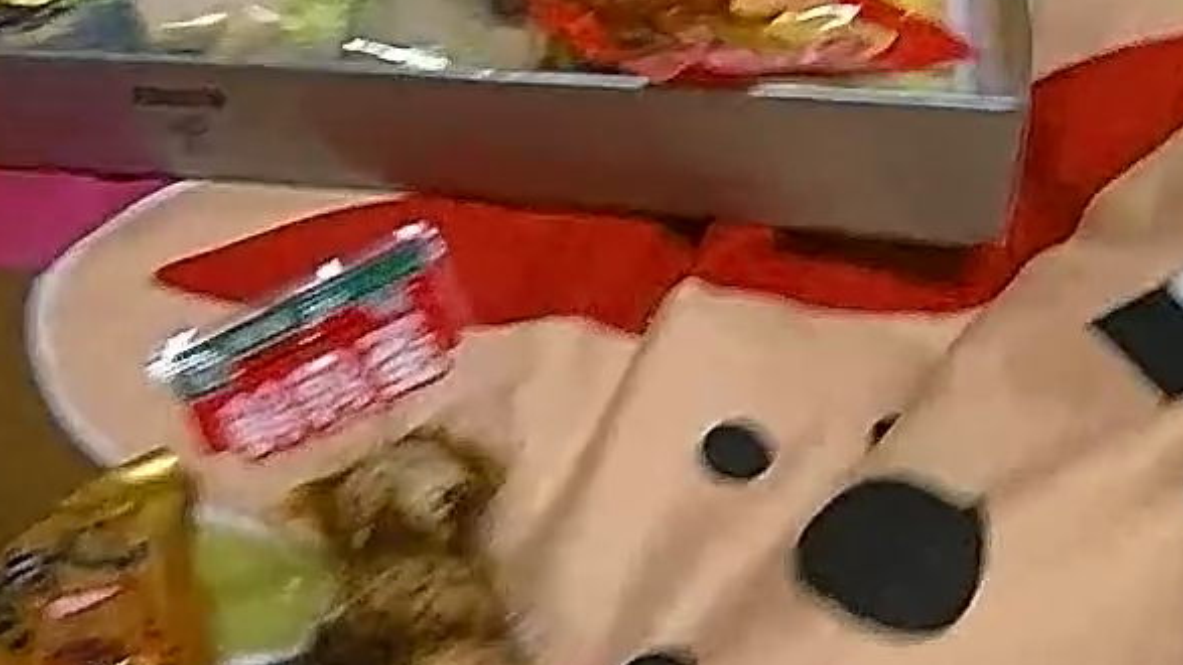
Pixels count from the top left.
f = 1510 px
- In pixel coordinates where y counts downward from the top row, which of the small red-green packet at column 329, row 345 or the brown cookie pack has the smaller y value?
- The small red-green packet
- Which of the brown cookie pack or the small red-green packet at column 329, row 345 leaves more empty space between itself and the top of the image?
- The brown cookie pack
